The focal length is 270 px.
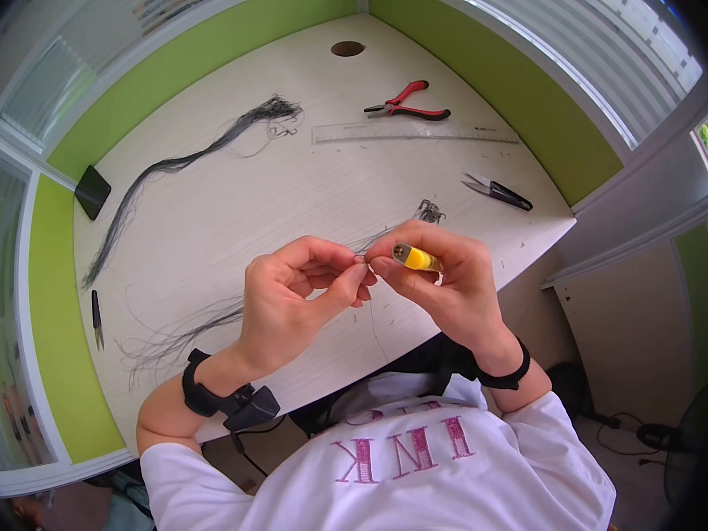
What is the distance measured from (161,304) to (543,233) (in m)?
0.523

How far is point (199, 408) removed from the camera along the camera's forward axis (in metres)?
0.196

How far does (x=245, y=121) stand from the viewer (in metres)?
0.348

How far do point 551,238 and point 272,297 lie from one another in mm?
352

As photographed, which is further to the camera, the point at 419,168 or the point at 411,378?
the point at 411,378

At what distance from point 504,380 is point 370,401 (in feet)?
0.673

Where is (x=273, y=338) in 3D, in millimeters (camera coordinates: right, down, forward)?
(-54, 50, 174)

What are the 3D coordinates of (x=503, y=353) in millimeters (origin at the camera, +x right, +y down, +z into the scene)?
(122, 72, 190)

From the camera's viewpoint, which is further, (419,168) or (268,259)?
(419,168)

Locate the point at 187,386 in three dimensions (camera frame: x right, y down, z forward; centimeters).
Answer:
(-15.1, 11.3, 19.7)

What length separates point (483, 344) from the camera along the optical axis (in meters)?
0.181

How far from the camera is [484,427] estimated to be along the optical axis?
8.23 inches

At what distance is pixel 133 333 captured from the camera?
0.959 feet

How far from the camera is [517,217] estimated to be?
0.994 feet

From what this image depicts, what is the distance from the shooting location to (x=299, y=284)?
0.690 feet

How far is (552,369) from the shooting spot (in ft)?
3.672

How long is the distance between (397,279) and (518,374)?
0.180m

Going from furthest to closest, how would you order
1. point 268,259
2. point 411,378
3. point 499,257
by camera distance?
point 411,378 → point 499,257 → point 268,259

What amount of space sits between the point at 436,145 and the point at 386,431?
349 mm

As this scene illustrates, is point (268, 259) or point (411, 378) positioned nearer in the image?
point (268, 259)

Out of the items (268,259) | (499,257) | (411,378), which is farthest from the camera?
(411,378)

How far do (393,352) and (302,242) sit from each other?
16.5 centimetres

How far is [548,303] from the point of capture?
102.4 centimetres
